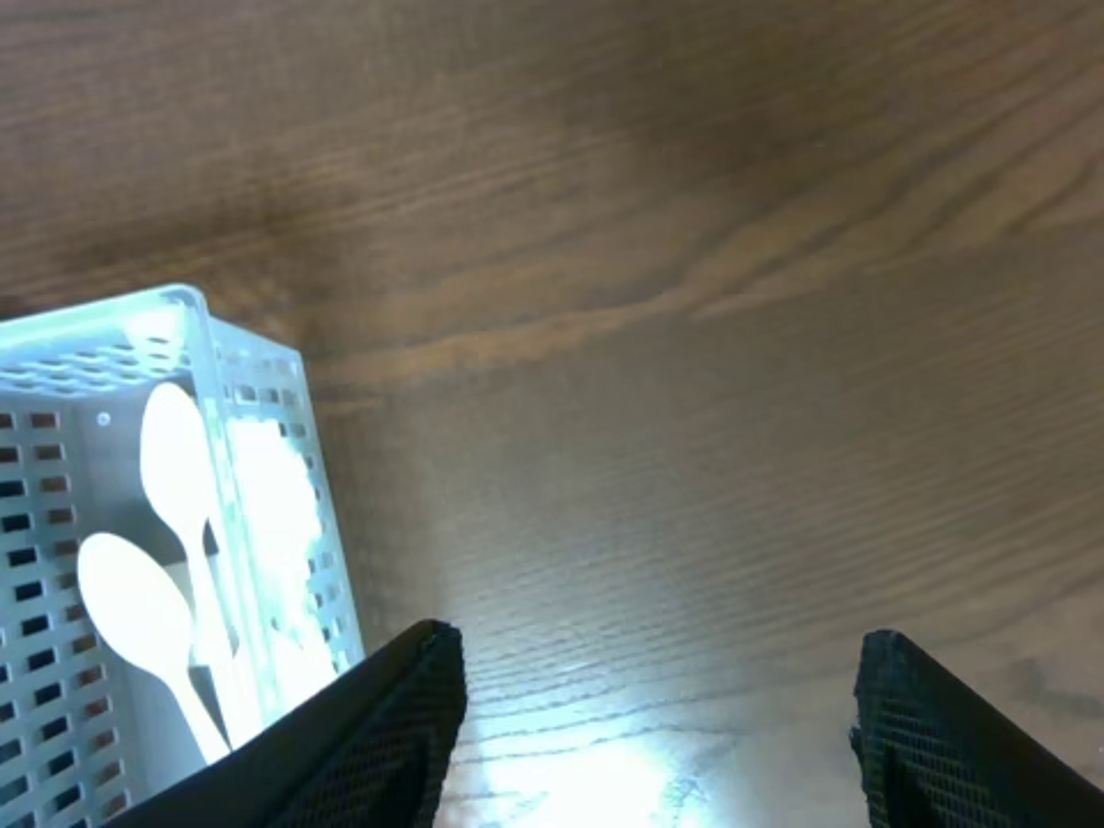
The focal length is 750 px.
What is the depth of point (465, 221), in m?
0.33
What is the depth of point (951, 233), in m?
0.33
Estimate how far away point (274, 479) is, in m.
0.29
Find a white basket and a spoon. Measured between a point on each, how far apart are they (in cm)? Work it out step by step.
White basket: pixel (60, 739), depth ≈ 28.7 cm
Spoon: pixel (134, 599), depth ≈ 30.3 cm
Gap in the image plane ≈ 5.3 cm
Depth gap = 30.3 - 28.7 = 1.6 cm
Straight-line distance = √(gap in the image plane² + depth gap²) = √(5.3² + 1.6²) = 5.5 cm
